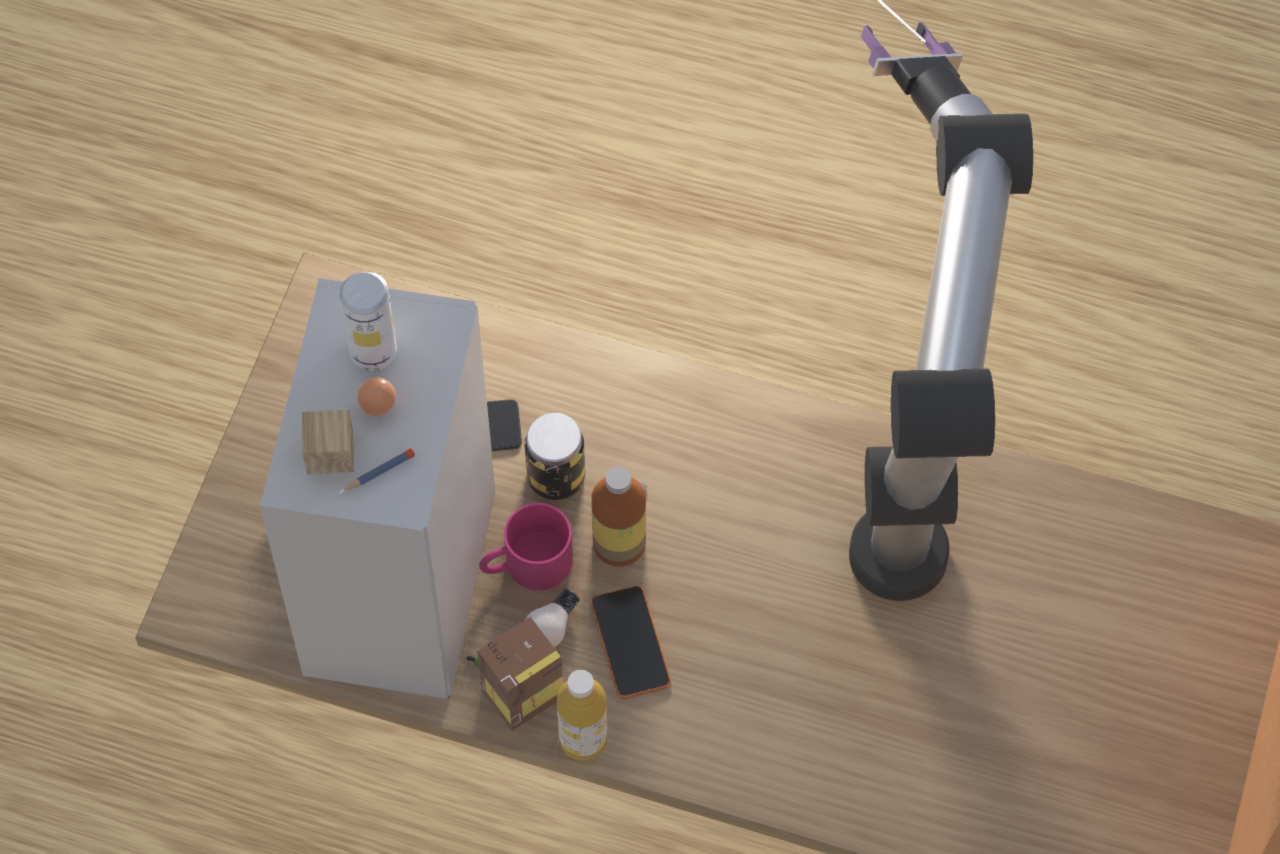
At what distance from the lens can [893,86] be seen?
4.97 metres

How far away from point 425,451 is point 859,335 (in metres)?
1.62

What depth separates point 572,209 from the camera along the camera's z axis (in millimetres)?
4860

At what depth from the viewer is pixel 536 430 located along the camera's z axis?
12.023 feet

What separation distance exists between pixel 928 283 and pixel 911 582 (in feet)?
4.04

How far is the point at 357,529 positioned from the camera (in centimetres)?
322.5

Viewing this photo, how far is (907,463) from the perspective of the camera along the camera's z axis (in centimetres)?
330.3

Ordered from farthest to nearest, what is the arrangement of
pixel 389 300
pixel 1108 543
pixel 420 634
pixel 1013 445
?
1. pixel 1013 445
2. pixel 1108 543
3. pixel 420 634
4. pixel 389 300

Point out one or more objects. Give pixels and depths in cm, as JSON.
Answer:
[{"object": "can", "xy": [368, 321], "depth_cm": 319.2}, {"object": "phone", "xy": [630, 642], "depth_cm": 363.8}]

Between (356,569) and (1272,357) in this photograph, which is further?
(1272,357)

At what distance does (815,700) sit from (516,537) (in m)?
0.43

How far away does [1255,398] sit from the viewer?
4694 mm

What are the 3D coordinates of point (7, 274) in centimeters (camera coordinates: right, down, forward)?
(-102.5, -24.7, 480.2)

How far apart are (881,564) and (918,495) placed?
0.26m

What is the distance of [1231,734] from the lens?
3589mm

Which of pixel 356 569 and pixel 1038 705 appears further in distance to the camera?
pixel 1038 705

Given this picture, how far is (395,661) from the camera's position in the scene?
353.5 cm

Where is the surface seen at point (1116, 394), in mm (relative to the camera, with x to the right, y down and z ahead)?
(755, -51, 4697)
